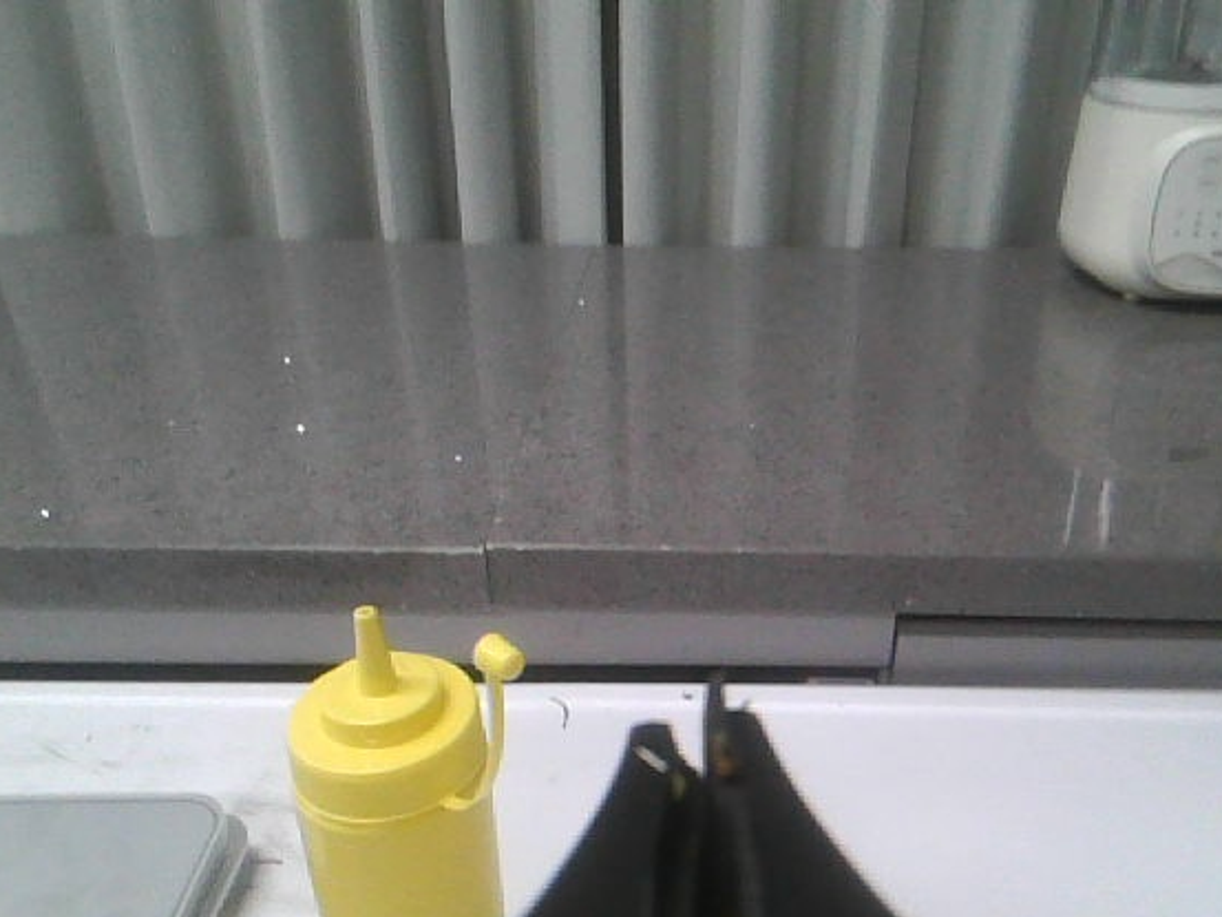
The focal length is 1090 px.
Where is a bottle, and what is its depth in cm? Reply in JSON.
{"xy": [392, 752], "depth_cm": 33.7}
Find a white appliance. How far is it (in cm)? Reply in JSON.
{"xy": [1207, 166], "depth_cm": 87.5}
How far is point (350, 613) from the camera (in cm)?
60.0
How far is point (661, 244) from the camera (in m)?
1.160
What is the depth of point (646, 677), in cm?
63.6
